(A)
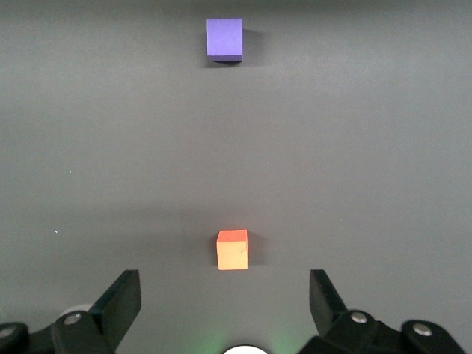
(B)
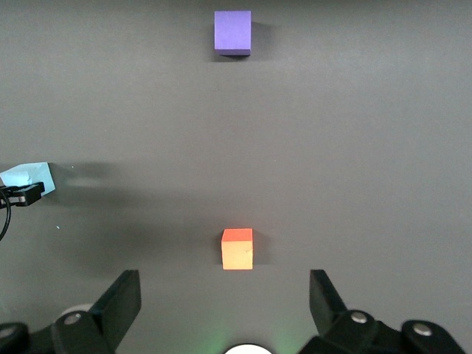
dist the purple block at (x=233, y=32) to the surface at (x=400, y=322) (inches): 28.1
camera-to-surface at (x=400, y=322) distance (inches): 25.8
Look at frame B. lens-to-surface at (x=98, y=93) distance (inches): 22.7
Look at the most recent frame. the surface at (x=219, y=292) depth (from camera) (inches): 26.2
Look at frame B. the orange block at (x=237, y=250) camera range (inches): 22.7
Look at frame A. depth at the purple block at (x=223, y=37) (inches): 19.8
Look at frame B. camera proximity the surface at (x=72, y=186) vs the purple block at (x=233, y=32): purple block at (x=233, y=32)
